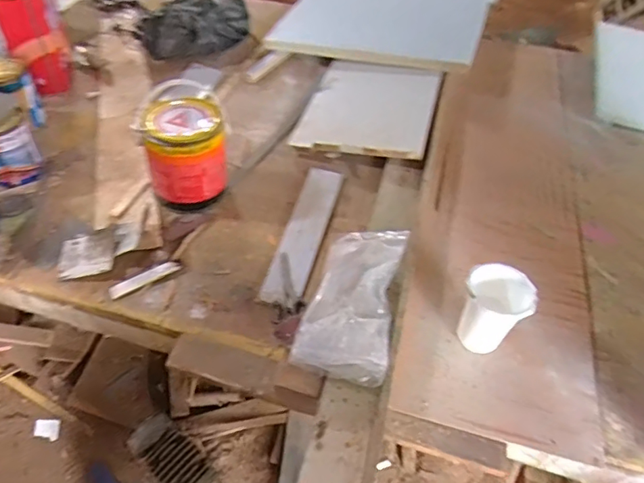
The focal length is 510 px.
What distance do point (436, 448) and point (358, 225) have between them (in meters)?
0.41

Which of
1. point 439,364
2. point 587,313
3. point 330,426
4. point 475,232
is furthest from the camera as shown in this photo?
point 475,232

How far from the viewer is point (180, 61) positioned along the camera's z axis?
1288mm

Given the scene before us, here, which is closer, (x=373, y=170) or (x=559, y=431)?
(x=559, y=431)

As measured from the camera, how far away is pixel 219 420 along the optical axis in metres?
1.45

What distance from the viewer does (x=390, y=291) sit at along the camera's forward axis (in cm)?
84.3

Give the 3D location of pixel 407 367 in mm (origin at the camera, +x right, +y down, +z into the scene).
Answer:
(126, 187, 765)

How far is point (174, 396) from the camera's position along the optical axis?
1444mm

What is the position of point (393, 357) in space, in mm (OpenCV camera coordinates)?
(103, 169, 749)

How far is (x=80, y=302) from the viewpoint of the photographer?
2.687 feet

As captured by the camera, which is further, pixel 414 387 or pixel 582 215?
pixel 582 215

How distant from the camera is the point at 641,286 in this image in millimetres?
946

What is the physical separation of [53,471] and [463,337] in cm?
123.6

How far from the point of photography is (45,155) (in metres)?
1.05

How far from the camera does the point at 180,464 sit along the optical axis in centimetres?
93.0

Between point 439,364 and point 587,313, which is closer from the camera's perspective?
point 439,364

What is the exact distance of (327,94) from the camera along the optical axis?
3.887 feet

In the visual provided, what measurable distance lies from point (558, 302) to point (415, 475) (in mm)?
741

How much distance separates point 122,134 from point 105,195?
0.654 ft

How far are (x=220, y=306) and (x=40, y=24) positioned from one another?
764 mm

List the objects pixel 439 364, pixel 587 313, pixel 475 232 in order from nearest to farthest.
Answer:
pixel 439 364
pixel 587 313
pixel 475 232

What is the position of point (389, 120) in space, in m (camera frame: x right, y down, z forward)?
(0.147, -0.262, 1.118)

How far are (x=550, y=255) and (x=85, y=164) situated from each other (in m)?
0.93
